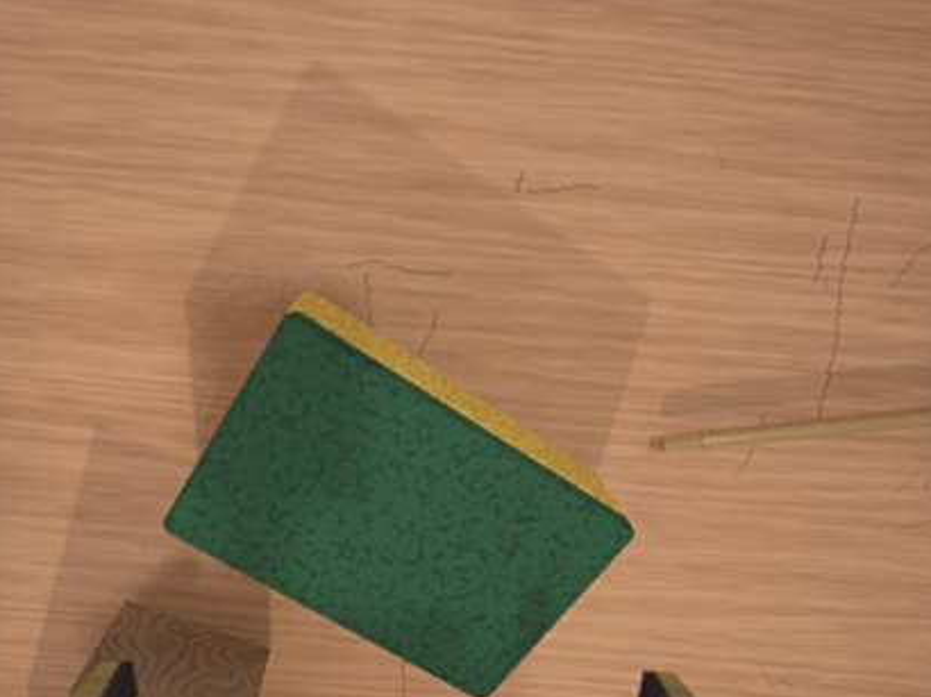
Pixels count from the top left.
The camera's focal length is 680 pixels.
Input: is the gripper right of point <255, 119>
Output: yes
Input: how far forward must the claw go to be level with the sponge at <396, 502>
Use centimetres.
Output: 5.5 centimeters
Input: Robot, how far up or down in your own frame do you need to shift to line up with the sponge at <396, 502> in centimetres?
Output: 0.2 centimeters up
